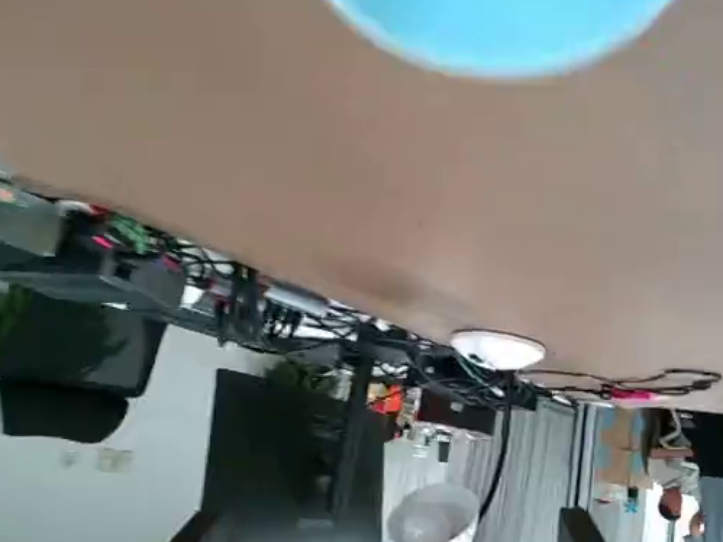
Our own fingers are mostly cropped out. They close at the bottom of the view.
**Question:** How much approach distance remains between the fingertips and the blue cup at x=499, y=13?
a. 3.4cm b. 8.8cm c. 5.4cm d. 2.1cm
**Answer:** b

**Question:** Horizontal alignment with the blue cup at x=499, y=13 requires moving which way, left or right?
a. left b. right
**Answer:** b

